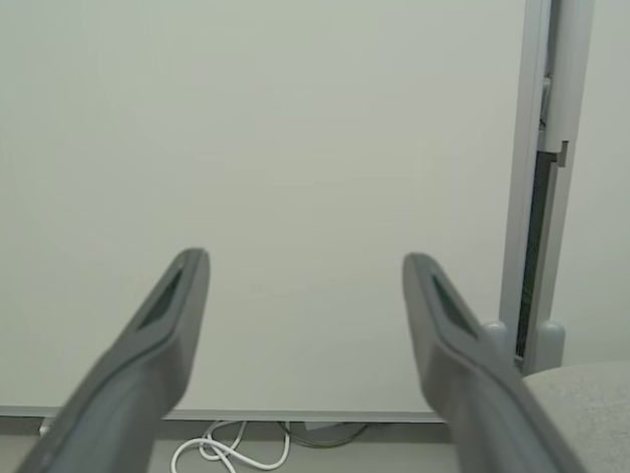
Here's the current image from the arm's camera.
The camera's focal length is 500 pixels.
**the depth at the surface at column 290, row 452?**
81.6 centimetres

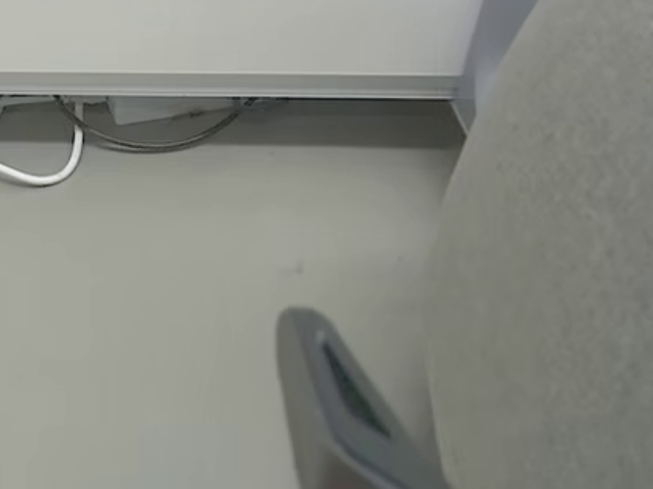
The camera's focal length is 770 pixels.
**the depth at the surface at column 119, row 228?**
57.4 centimetres

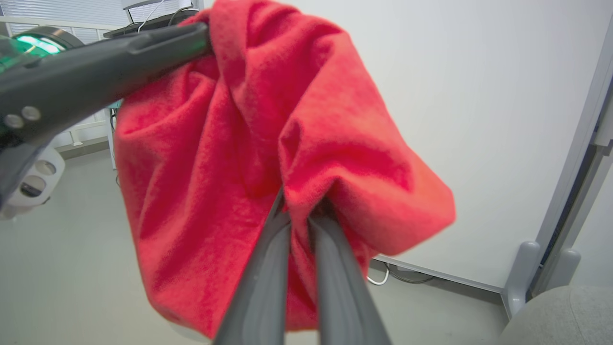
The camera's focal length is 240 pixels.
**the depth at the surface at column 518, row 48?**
43.5 centimetres

